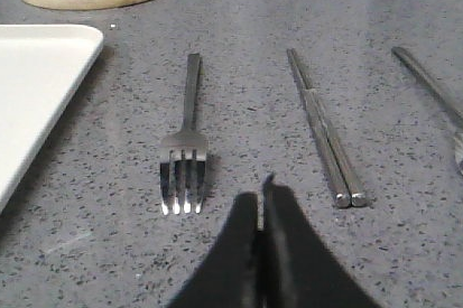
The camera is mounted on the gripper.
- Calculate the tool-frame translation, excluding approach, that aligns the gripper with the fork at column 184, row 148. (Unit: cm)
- 3.9 cm left / 5.7 cm down
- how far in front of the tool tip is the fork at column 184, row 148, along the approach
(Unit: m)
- About 0.146 m
